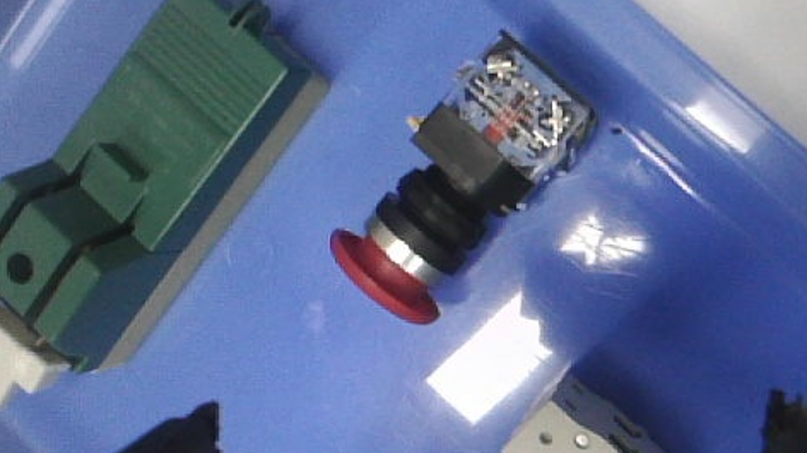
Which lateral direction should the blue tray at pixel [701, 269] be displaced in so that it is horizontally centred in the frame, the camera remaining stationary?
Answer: Left.
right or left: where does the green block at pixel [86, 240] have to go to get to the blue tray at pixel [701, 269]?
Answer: Right.
